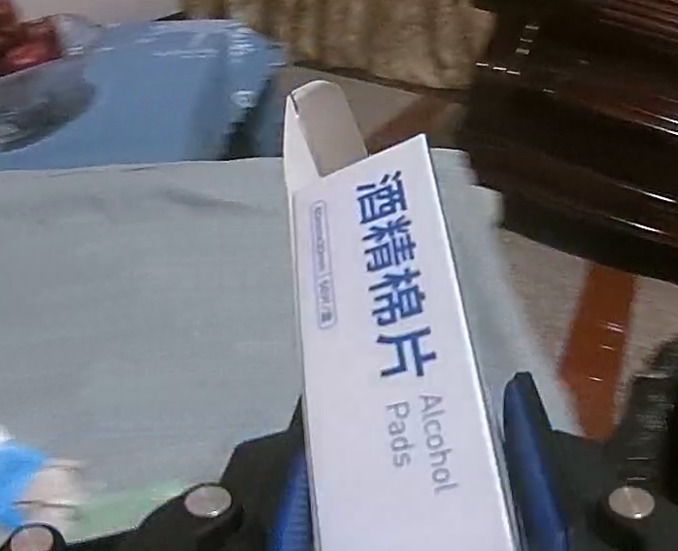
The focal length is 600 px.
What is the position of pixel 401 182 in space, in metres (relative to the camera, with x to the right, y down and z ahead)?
(0.012, -0.018, 0.112)

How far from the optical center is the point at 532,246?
4.398 ft

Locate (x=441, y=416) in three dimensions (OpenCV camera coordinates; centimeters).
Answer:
(1.5, 2.1, 8.7)

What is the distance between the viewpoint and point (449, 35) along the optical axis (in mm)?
2029

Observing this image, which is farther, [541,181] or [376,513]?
[541,181]

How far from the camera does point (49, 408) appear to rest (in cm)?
30.8

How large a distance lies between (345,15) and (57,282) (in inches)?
79.77

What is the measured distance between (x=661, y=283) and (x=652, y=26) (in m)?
0.777

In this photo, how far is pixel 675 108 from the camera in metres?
1.207

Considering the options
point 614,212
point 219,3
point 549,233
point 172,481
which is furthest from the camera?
point 219,3

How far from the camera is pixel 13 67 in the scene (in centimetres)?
56.4

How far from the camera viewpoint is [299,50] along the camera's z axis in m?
2.299

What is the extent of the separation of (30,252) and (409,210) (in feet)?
1.310

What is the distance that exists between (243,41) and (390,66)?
1338mm

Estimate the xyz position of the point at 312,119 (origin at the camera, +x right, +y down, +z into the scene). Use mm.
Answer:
(-7, -37, 138)

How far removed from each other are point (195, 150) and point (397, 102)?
1509 mm

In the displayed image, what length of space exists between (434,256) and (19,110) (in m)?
0.612

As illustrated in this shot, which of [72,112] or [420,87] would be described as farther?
[420,87]

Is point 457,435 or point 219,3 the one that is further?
point 219,3

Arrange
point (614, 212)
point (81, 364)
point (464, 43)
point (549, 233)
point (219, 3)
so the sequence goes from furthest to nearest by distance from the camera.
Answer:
1. point (219, 3)
2. point (464, 43)
3. point (549, 233)
4. point (614, 212)
5. point (81, 364)

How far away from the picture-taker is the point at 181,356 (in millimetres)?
346

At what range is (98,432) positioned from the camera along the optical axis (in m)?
0.298

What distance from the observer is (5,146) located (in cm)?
57.8
